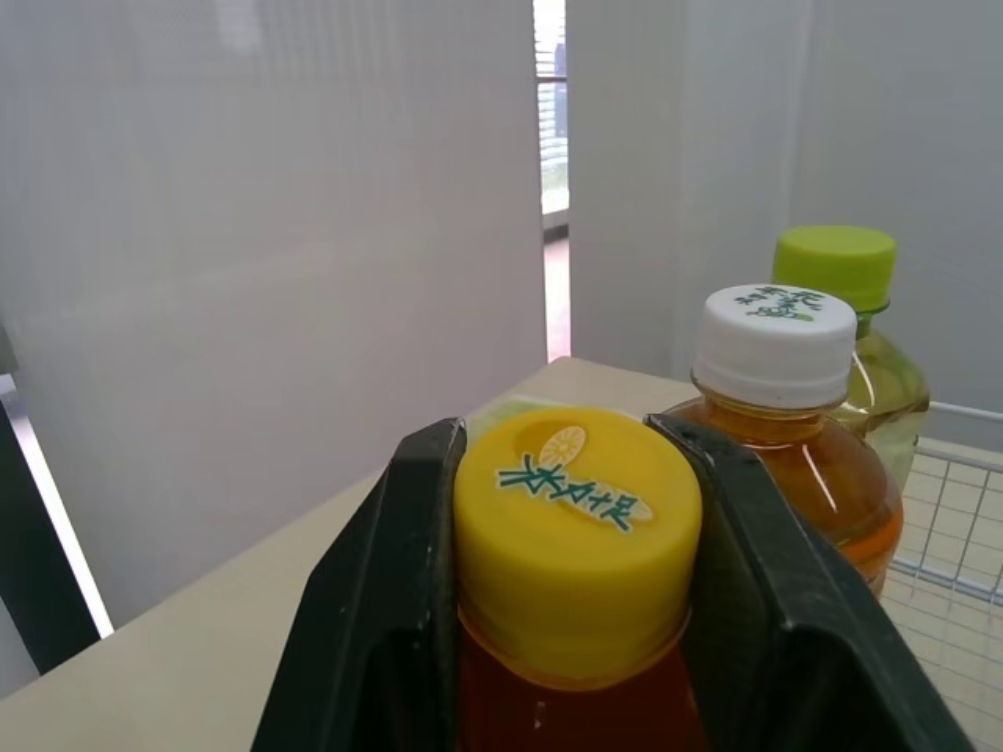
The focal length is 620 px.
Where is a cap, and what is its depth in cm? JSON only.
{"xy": [575, 505], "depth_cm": 7.2}
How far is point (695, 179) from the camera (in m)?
0.824
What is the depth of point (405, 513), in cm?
6.8
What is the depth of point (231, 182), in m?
0.545
